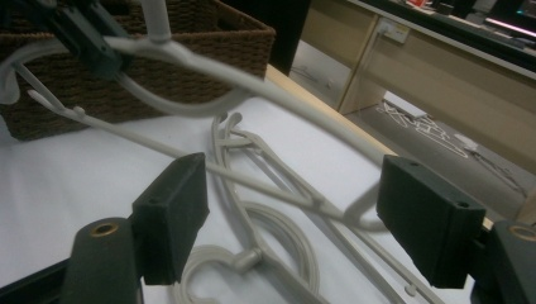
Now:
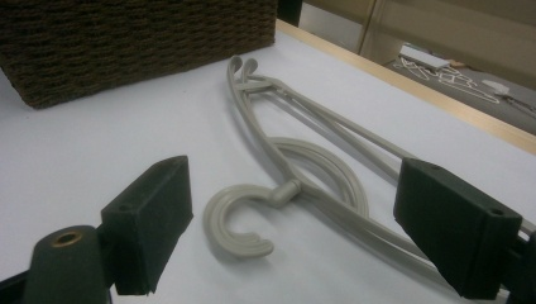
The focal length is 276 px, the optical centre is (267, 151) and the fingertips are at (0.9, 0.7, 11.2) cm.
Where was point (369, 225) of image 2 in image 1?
[317, 302]
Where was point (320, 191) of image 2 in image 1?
[277, 263]
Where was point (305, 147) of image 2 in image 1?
[272, 214]
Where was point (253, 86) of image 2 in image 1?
[234, 143]
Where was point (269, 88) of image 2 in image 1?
[249, 145]
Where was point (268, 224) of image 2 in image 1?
[228, 290]
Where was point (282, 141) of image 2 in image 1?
[252, 206]
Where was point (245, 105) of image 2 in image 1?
[224, 161]
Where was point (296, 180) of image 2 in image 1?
[258, 249]
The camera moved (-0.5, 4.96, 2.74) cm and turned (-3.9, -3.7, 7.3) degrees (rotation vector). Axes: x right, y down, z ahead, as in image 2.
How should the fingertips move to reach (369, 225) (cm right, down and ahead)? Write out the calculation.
Match in image 1: (317, 302)
Lens distortion: small
Without the rotation = (317, 302) rotated by (3.9, 3.7, -7.3) degrees = (351, 272)
Parallax in y = 272 - 225 = 47 px
Pixels from centre = 272 - 151 = 121 px
Depth = (focal length * move down - pixels from centre * move ahead) / parallax = (276 * 4.96 - 121 * 2.74) / 47 = (1368.96 - 331.54) / 47 = 1037.42 / 47 = 22.1 cm
Right of the camera = (x - centre x) * depth / focal length = (369 - 267) * 22.1 / 276 = 8.2 cm
Down from the camera = (y - centre y) * depth / focal length = (225 - 151) * 22.1 / 276 = 5.9 cm
From the fingertips = (right, down, depth) - fingertips = (8.2, 5.9, 22.1) - (0.9, 0.7, 11.2) = (7.3, 5.2, 10.9) cm
Between the fingers? no
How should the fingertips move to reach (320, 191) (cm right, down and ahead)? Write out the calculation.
Match in image 1: (277, 263)
Lens distortion: small
Without the rotation = (277, 263) rotated by (3.9, 3.7, -7.3) degrees = (307, 239)
Parallax in y = 239 - 191 = 48 px
Pixels from centre = 239 - 151 = 88 px
Depth = (focal length * move down - pixels from centre * move ahead) / parallax = (276 * 4.96 - 88 * 2.74) / 48 = (1368.96 - 241.12) / 48 = 1127.84 / 48 = 23.5 cm
Right of the camera = (x - centre x) * depth / focal length = (320 - 267) * 23.5 / 276 = 4.5 cm
Down from the camera = (y - centre y) * depth / focal length = (191 - 151) * 23.5 / 276 = 3.4 cm
From the fingertips = (right, down, depth) - fingertips = (4.5, 3.4, 23.5) - (0.9, 0.7, 11.2) = (3.6, 2.7, 12.3) cm
Between the fingers? no
